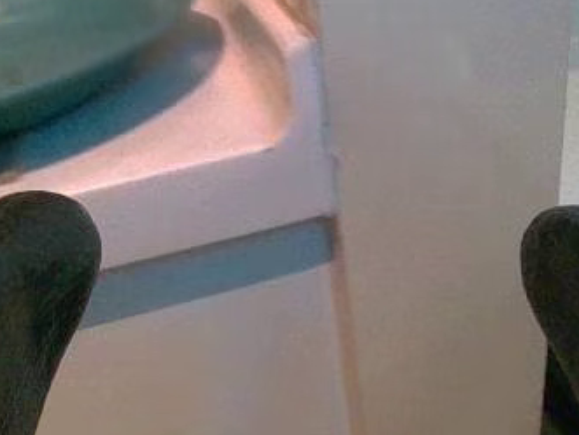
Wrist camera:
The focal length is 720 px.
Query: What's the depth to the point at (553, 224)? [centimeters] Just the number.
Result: 9.8
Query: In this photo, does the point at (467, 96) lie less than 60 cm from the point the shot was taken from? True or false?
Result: true
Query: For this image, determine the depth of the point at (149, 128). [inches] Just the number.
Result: 10.5
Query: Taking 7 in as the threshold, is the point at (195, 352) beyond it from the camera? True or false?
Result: true
